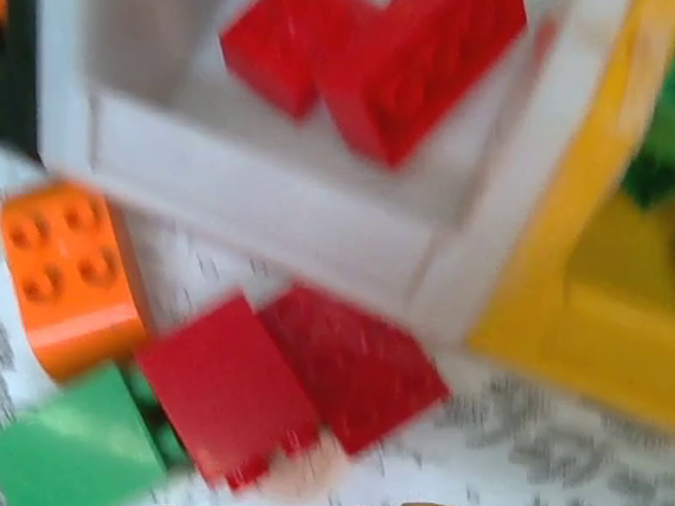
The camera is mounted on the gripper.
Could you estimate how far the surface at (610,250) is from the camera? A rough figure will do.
The camera is separated from the surface at (610,250) by 198mm.
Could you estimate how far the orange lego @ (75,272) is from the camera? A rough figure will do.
The camera is separated from the orange lego @ (75,272) by 177mm.
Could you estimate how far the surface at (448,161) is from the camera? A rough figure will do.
The camera is separated from the surface at (448,161) by 206mm.
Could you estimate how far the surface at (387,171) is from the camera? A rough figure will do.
The camera is separated from the surface at (387,171) by 205mm.
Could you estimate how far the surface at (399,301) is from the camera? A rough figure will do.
The camera is separated from the surface at (399,301) by 162mm.
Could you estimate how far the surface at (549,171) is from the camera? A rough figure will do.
The camera is separated from the surface at (549,171) by 134mm.
